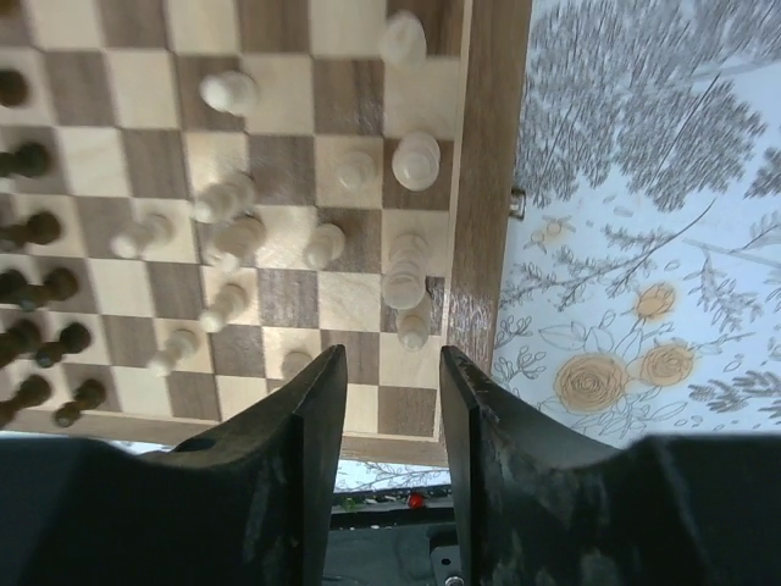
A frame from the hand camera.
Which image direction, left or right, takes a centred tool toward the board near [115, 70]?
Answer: Left.
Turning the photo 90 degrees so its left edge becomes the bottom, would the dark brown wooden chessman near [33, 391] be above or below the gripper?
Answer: Below.
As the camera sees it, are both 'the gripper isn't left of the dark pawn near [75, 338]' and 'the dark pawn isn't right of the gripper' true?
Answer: Yes.
